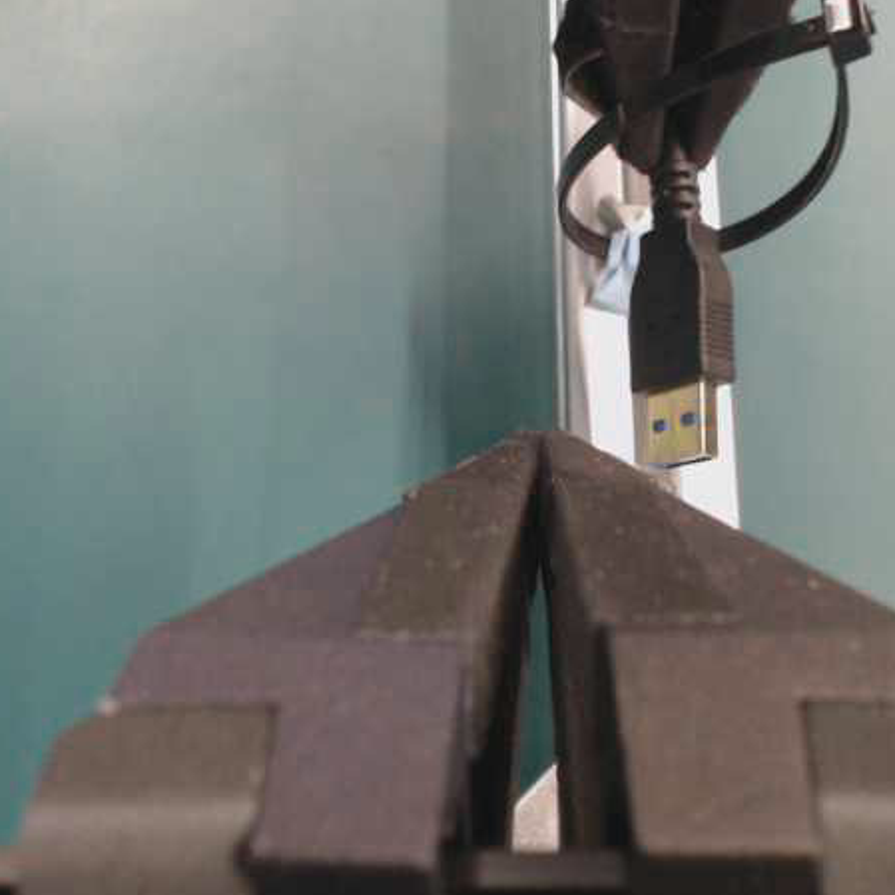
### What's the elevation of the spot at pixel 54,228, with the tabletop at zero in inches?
roughly 0.0 in

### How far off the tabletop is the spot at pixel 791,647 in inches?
roughly 6.9 in

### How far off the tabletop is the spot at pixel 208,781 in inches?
roughly 7.1 in

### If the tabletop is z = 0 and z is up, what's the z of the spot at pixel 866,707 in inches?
roughly 7.0 in

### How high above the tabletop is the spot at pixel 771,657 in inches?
roughly 6.9 in

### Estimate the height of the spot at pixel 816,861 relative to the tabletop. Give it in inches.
roughly 7.2 in

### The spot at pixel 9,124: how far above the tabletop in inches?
roughly 0.0 in

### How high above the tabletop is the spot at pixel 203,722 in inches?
roughly 6.9 in

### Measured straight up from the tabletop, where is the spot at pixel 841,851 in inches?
roughly 7.2 in

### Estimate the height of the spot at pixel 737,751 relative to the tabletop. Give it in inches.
roughly 7.1 in

